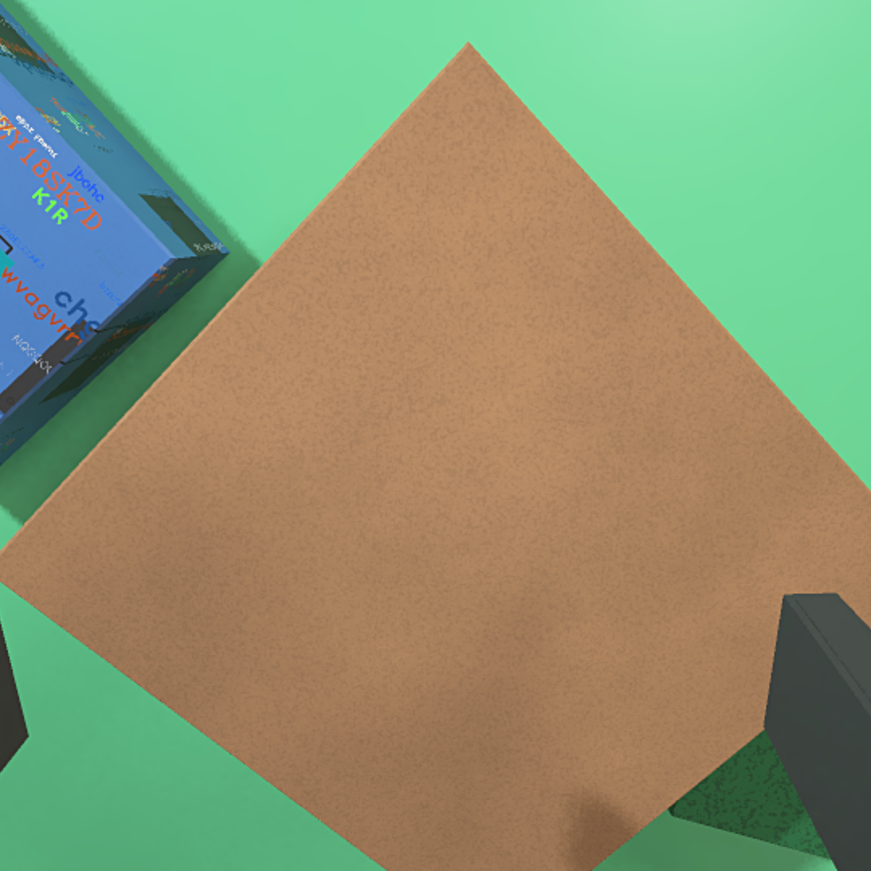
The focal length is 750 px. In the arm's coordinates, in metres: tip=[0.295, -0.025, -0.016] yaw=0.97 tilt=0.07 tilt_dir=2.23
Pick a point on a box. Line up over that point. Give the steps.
Box: at (463, 512)
Going straight down, the gripper lands at: (424, 473)
Gap right in the picture ≈ 0.009 m
Gap up in the picture ≈ -0.010 m
Picture right, in the arm's axes = (cos(yaw), sin(yaw)) = (cos(0.97), sin(0.97)) = (0.565, 0.825)
Picture up, in the arm's axes = (-sin(yaw), cos(yaw)) = (-0.825, 0.565)
Move = gap right × picture right + gap up × picture up = 0.009 × (0.565, 0.825) + (-0.010) × (-0.825, 0.565) = (0.013, 0.002) m
Goal = tip + move = (0.295, -0.025) + (0.013, 0.002) = (0.308, -0.023) m
Distance to move = √(0.013² + 0.002²) = 0.013 m
Lined up to begin with (within 0.02 m)? 0.013 < 0.02, so yes
